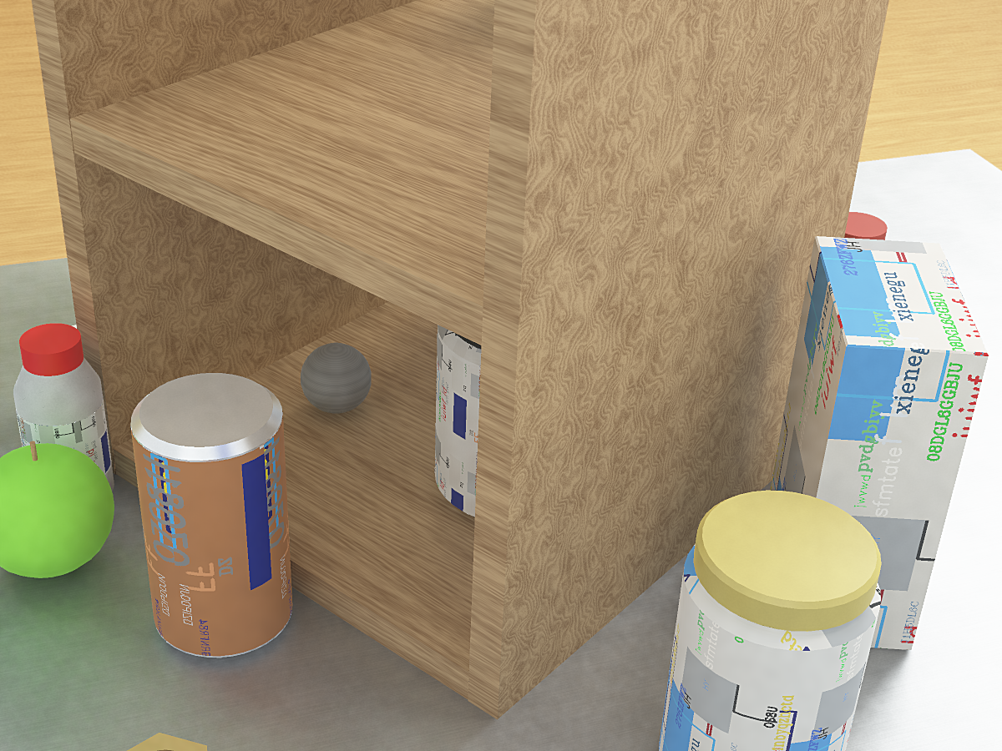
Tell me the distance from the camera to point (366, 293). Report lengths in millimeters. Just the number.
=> 913
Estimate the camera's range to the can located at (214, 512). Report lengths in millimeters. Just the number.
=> 634
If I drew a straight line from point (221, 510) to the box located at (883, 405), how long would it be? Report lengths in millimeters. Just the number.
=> 290
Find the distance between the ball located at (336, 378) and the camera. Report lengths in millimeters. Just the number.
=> 802
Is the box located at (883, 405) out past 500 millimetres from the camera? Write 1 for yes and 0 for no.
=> 1
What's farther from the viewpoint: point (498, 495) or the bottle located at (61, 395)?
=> bottle located at (61, 395)
